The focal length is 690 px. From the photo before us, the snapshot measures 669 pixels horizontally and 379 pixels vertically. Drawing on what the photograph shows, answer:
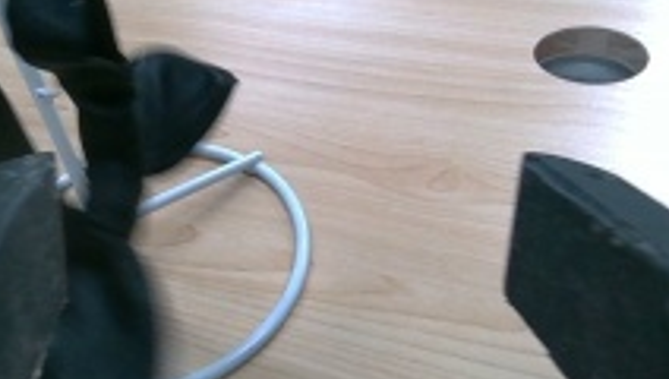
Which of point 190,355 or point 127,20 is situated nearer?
point 190,355

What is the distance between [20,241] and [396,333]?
17.8 cm

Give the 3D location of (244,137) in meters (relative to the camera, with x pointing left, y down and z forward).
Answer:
(0.043, -0.025, 0.322)

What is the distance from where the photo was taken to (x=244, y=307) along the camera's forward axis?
0.252 metres

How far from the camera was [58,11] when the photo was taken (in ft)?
0.484

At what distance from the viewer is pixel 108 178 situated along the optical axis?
17.5 centimetres

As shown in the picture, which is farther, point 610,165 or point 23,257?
point 610,165

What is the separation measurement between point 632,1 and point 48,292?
0.366 meters

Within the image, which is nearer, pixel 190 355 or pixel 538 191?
pixel 538 191

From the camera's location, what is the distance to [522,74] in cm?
34.1

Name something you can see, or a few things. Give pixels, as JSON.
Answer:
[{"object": "black fabric bow tie", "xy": [93, 178]}]

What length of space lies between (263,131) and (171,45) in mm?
104

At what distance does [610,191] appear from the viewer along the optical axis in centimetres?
9.3

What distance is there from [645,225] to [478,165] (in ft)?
0.709

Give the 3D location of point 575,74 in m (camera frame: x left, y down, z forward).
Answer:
(-0.112, -0.055, 0.342)

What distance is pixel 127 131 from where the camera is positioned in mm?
171

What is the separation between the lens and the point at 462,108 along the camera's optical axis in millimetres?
325

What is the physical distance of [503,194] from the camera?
0.285m
